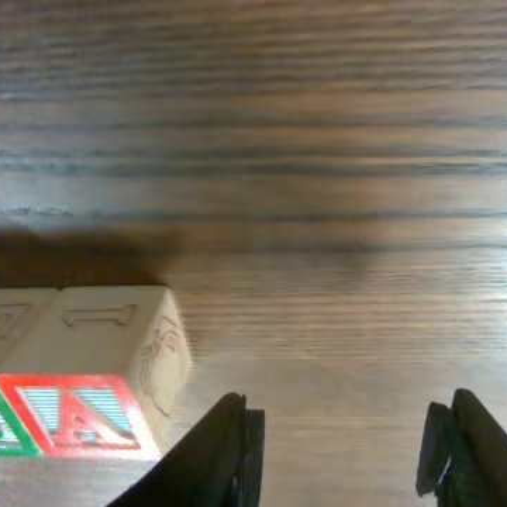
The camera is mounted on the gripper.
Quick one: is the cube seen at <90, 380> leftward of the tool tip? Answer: yes
